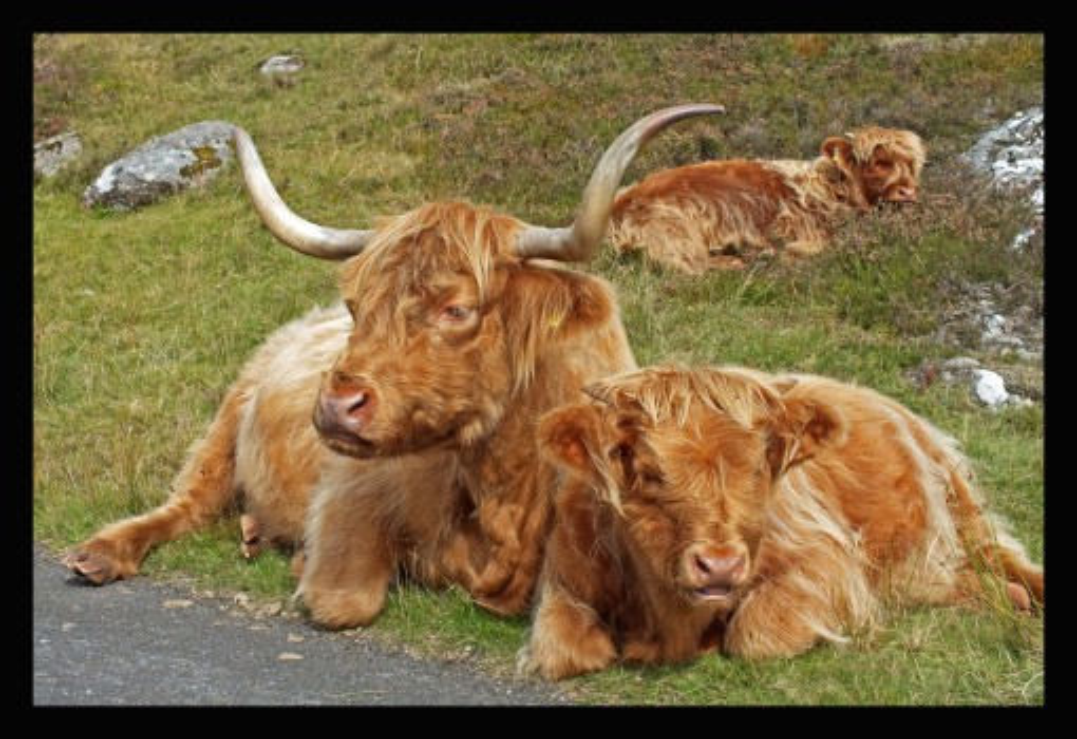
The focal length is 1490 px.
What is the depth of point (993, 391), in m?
8.773
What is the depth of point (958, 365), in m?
9.102
